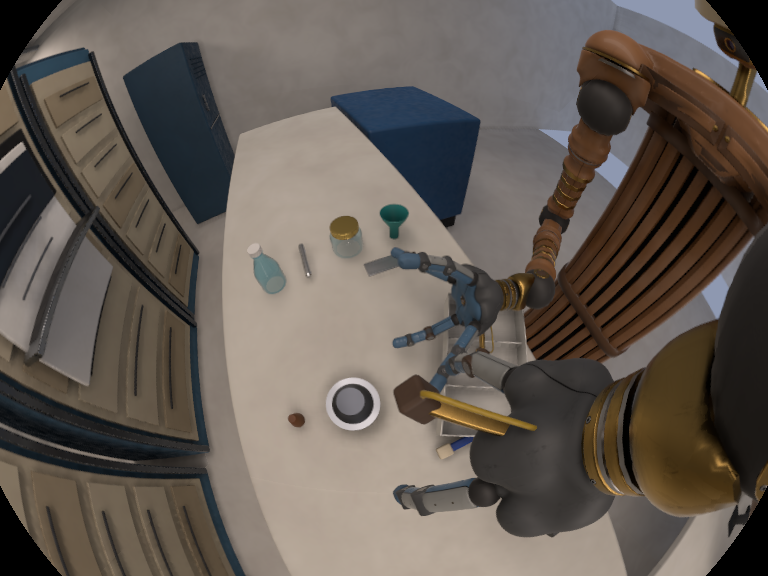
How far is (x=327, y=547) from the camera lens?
0.325 m

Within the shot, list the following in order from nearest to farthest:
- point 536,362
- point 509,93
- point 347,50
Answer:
point 536,362 → point 347,50 → point 509,93

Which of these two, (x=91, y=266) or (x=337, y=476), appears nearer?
(x=337, y=476)

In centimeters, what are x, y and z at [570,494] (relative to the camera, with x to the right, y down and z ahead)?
(9.4, 10.4, 7.7)

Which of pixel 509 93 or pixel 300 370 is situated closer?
pixel 300 370

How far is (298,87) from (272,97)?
303 mm

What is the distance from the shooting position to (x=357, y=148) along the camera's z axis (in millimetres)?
1094

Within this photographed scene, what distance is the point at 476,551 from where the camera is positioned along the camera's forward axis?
30.6cm

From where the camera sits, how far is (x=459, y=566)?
11.38 inches

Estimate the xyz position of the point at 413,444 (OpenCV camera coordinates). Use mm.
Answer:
(59, 313, 454)

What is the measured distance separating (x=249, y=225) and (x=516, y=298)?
85.3cm

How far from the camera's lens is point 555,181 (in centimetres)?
262.0

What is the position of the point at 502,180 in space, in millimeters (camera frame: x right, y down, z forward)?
(1333, -1210, 2552)

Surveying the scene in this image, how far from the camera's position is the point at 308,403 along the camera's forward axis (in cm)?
50.4

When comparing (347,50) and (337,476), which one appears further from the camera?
(347,50)

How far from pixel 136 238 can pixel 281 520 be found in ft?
5.567

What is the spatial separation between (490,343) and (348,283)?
1.244 feet

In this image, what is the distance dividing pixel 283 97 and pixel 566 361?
10.441ft

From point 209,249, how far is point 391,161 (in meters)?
1.897

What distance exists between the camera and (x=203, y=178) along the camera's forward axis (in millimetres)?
1973

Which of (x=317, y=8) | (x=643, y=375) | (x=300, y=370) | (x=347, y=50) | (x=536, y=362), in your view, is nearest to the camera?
(x=643, y=375)

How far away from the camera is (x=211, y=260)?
201.5 cm

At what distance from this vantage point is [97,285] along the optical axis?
651 mm
